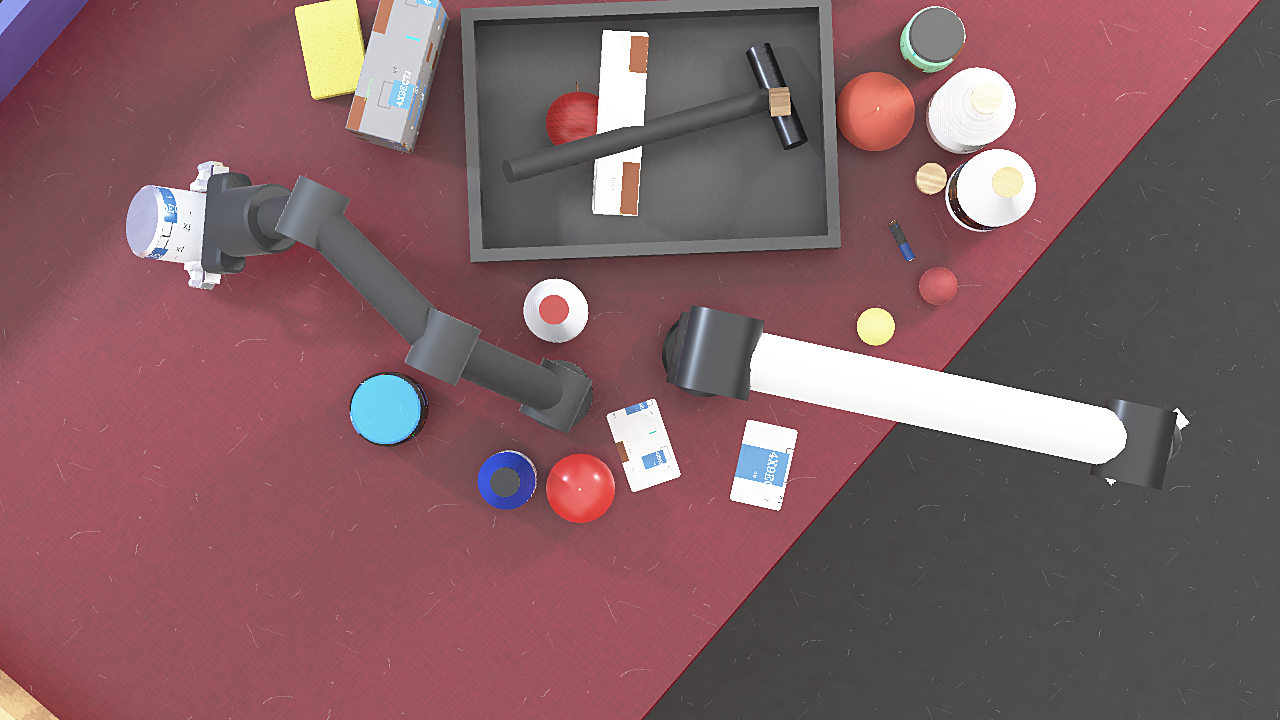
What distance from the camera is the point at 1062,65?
13.576ft

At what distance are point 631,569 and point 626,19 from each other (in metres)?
0.573

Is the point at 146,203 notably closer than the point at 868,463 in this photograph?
Yes

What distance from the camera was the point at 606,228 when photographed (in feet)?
13.566

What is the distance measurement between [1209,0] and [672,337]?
2.176 ft

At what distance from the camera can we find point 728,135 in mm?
4135

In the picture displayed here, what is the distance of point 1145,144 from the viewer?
190.99 inches

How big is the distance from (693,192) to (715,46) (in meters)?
0.154

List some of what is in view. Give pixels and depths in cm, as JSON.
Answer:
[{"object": "battery", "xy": [901, 240], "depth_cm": 412.7}, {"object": "card", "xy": [643, 445], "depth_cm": 413.7}]

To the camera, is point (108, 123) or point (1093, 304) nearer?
point (108, 123)

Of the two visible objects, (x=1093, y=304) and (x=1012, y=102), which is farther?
(x=1093, y=304)

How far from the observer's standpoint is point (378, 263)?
12.578ft

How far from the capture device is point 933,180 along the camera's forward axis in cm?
411.5

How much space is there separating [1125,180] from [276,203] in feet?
4.446

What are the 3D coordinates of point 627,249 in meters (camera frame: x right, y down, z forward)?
(-0.013, -0.113, 4.063)

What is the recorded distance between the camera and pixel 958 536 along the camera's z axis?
15.914 feet

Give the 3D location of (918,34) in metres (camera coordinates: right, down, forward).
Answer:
(0.283, -0.330, 4.021)

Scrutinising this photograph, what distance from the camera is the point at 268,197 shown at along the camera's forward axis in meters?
3.918
